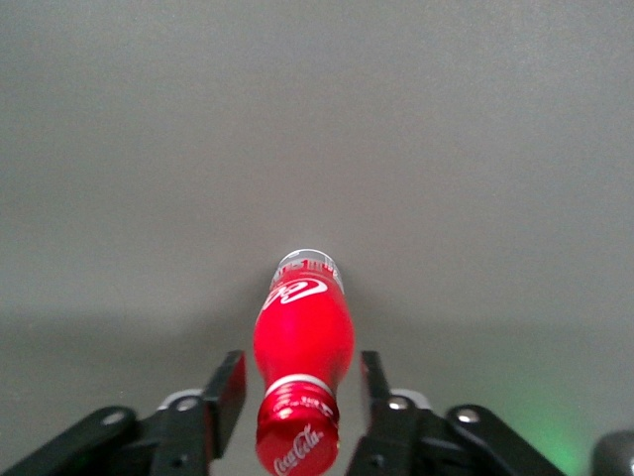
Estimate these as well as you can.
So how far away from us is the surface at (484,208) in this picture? Measured from the camera, the surface at (484,208) is 29.4 centimeters away.
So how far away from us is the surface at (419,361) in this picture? Measured from the camera, the surface at (419,361) is 31.4 centimeters away.
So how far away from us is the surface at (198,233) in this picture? Measured from the camera, the surface at (198,233) is 28.6 centimeters away.
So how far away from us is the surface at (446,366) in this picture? Measured from the camera, the surface at (446,366) is 31.7 centimeters away.
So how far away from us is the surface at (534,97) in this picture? Measured from the camera, the surface at (534,97) is 27.8 centimeters away.
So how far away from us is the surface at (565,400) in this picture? Measured from the camera, the surface at (565,400) is 32.9 centimeters away.
